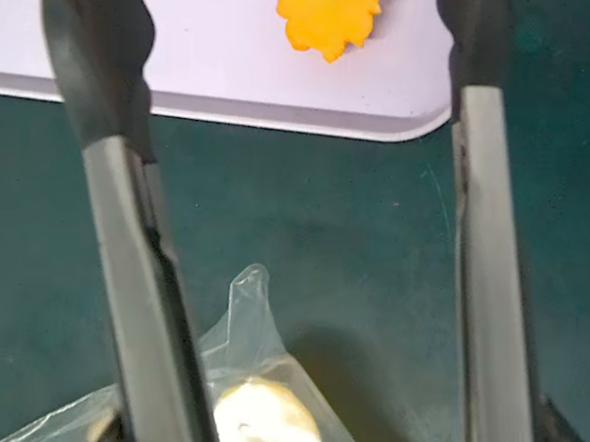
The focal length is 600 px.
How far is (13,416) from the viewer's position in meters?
0.294

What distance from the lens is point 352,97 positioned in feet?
0.817

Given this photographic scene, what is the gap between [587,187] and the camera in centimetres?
22.2

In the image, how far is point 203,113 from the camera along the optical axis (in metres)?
0.270

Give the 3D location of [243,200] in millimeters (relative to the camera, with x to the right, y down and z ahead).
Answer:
(-21, -10, 264)

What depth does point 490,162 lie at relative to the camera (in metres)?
0.088

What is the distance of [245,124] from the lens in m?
0.262

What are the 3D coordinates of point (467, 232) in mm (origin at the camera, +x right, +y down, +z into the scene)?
(25, 1, 88)

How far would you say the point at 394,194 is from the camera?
0.800ft

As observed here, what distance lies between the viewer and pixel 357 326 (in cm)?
24.8

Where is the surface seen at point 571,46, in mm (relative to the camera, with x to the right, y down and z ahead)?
(109, -65, 224)

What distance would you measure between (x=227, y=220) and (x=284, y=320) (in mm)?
46

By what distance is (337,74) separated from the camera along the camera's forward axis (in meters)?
0.251

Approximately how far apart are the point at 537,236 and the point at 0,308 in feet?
0.783
